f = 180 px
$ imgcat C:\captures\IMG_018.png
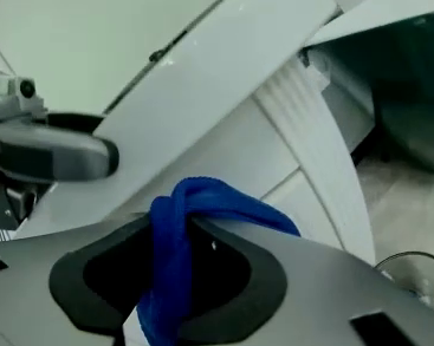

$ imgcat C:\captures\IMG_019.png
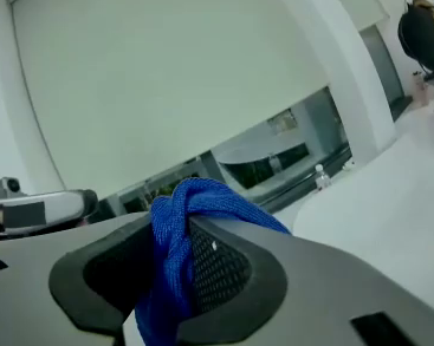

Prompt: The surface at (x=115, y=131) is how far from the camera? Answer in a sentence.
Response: The distance from the camera to the surface at (x=115, y=131) comes out to 69.4 cm.

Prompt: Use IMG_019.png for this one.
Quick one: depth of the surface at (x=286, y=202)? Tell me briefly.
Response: The surface at (x=286, y=202) sits 107.7 cm from the camera.

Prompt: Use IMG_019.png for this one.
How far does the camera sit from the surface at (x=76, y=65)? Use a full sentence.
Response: Relative to the camera, the surface at (x=76, y=65) sits at a depth of 57.2 cm.

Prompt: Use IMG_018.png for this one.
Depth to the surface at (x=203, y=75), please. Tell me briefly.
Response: The surface at (x=203, y=75) is at a depth of 9.7 cm.

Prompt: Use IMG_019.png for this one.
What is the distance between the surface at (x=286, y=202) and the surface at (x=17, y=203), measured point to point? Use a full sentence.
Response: From the surface at (x=286, y=202) to the surface at (x=17, y=203) it is 114.0 cm.

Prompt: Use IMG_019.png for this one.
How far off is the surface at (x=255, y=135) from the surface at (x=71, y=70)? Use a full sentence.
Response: The 3D distance between the surface at (x=71, y=70) and the surface at (x=255, y=135) comes to 139.5 cm.

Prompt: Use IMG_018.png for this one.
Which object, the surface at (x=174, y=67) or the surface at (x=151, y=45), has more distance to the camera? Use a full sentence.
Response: Seen from the camera, of the surface at (x=174, y=67) and the surface at (x=151, y=45) the further one is the surface at (x=151, y=45).

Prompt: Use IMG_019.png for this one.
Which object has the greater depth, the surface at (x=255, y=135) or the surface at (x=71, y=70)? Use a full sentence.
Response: Out of the surface at (x=255, y=135) and the surface at (x=71, y=70), the one further from the camera is the surface at (x=255, y=135).

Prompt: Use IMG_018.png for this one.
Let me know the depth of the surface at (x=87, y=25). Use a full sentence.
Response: The camera sees the surface at (x=87, y=25) at a depth of 44.3 cm.

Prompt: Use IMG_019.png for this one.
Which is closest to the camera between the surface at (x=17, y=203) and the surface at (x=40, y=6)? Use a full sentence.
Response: Between the surface at (x=40, y=6) and the surface at (x=17, y=203), the nearer to the camera turns out to be the surface at (x=17, y=203).

